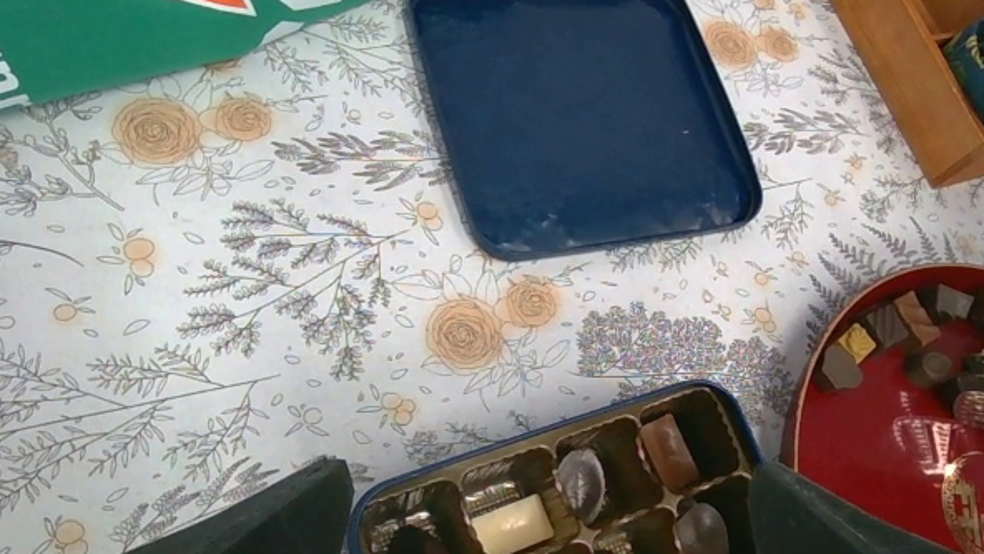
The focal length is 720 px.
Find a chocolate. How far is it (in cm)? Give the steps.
Position in the image: (662, 440)
Edges: (654, 422), (683, 487)
Size in the image = sqrt((683 - 654)**2 + (487 - 422)**2) = 71 px
True size ~ 3.4 cm
Distance from the camera = focal length * true size / size in the image = 720 * 3.4 / 71 = 34.5 cm
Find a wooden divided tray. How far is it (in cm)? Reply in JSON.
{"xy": [901, 12], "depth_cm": 47.9}
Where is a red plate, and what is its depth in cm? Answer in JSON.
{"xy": [876, 441], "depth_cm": 41.4}
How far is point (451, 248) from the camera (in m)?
0.38
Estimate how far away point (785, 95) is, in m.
0.48
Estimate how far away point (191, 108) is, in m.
0.36
